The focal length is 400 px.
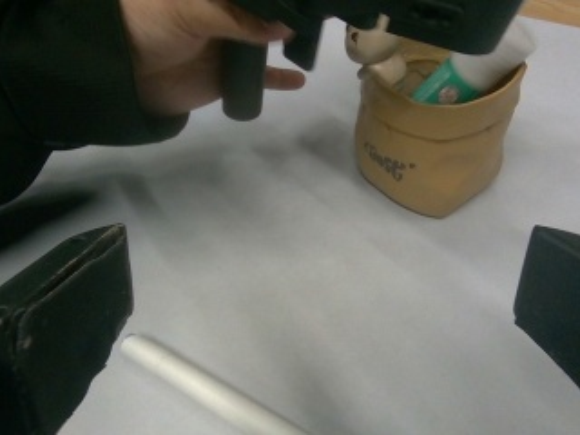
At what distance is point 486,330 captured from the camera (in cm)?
18.2

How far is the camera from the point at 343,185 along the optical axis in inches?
10.25

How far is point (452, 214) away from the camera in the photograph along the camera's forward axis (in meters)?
0.229

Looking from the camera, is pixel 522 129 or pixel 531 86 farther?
pixel 531 86

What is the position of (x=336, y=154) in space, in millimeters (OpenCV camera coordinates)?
(33, -45, 282)

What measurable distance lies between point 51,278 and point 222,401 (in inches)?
5.04

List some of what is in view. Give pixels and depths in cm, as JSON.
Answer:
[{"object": "white stick", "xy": [207, 388], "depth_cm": 17.6}]

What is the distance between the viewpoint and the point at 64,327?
0.210 ft

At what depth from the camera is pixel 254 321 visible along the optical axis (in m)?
0.206

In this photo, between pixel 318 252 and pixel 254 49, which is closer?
pixel 254 49

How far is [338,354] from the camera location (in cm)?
18.7

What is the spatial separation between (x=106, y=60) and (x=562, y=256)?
189 mm

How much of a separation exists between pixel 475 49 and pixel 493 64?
0.048m

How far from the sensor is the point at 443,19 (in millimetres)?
132

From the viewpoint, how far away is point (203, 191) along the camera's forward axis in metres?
0.282

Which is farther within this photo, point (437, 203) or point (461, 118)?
point (437, 203)

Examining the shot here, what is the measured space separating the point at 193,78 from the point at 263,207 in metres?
0.091

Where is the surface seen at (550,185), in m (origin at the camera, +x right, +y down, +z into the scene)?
(0.150, -0.018, 0.230)
